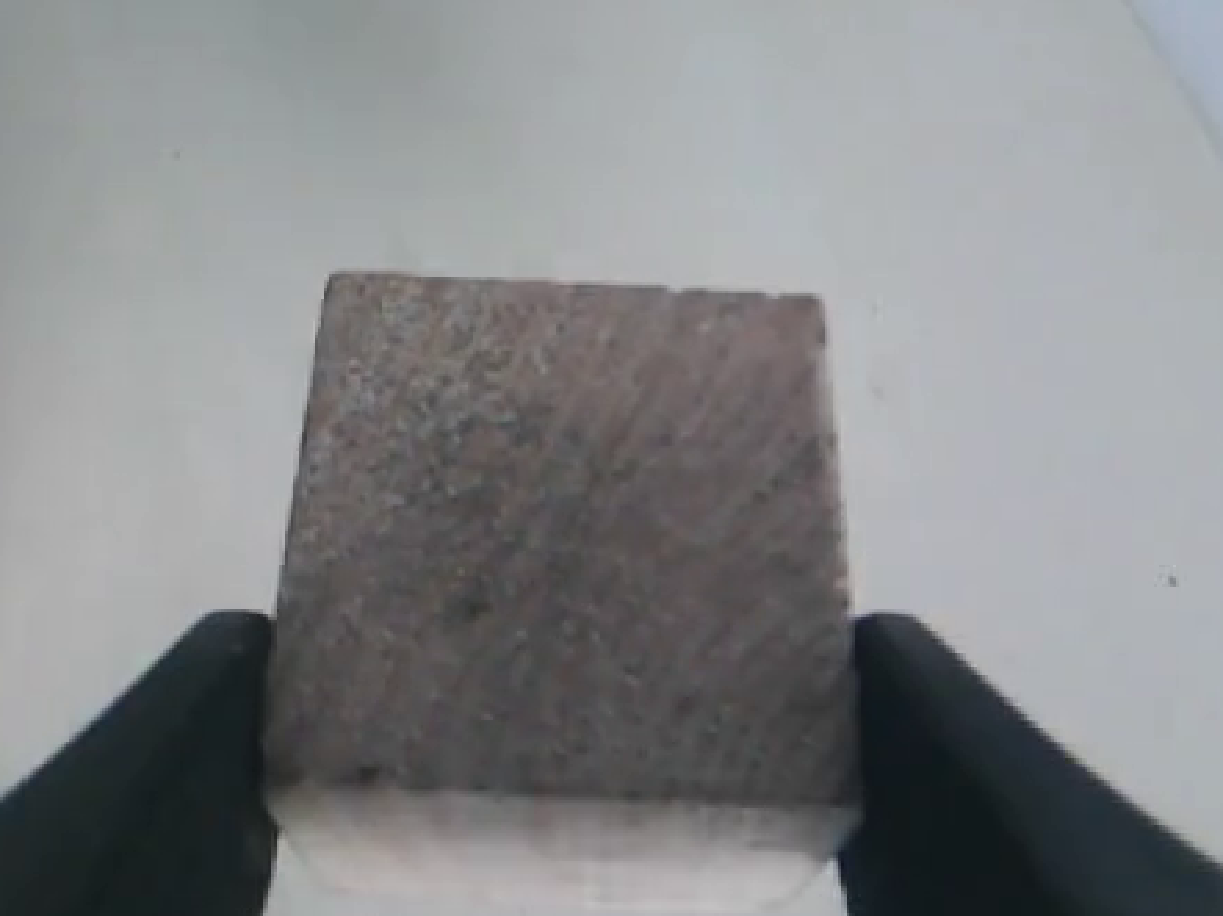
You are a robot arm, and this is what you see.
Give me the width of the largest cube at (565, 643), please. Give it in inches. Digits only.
1.8
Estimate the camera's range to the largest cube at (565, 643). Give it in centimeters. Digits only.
10.6
